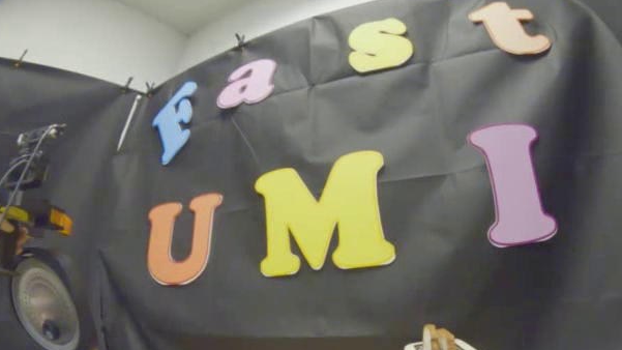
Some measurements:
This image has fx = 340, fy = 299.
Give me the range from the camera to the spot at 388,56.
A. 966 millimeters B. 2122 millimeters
A.
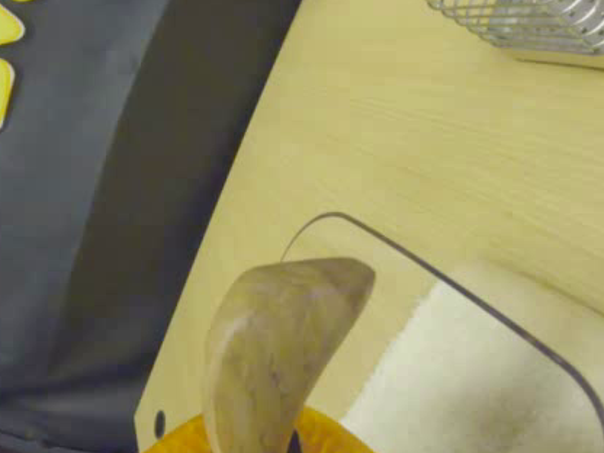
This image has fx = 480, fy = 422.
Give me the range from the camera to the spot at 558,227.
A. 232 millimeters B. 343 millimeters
A.
